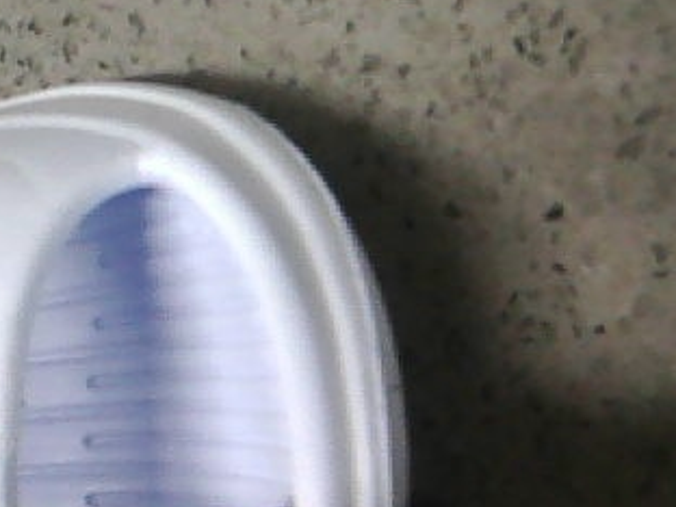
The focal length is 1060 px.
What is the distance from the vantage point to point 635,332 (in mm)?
127

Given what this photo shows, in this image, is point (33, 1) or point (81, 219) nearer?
point (81, 219)

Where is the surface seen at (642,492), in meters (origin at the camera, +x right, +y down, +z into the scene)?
(0.036, 0.029, 0.125)

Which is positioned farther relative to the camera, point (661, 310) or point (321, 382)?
point (661, 310)

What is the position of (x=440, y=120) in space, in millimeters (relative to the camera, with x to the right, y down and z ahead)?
(14, -18, 142)

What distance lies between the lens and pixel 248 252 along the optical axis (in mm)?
113

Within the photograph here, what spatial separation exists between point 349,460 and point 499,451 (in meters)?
0.038

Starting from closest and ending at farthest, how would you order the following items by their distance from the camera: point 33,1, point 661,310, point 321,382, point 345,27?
1. point 321,382
2. point 661,310
3. point 345,27
4. point 33,1

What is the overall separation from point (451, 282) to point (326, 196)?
0.085 feet

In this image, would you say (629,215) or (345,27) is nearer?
(629,215)

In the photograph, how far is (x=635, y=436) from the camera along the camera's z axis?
0.126 meters

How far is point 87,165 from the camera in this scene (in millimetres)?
132

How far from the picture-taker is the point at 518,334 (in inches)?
5.28

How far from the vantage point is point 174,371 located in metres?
0.140

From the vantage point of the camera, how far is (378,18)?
148 mm

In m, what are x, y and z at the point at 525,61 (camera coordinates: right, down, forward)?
(0.024, -0.025, 0.137)

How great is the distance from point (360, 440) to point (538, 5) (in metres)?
0.064

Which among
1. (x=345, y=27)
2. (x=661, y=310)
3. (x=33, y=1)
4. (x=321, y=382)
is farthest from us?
(x=33, y=1)

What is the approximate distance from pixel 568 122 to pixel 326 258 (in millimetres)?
40

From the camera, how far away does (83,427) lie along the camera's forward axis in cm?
14.4

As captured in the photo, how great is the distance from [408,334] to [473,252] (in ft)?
0.047

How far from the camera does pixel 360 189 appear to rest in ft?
0.484
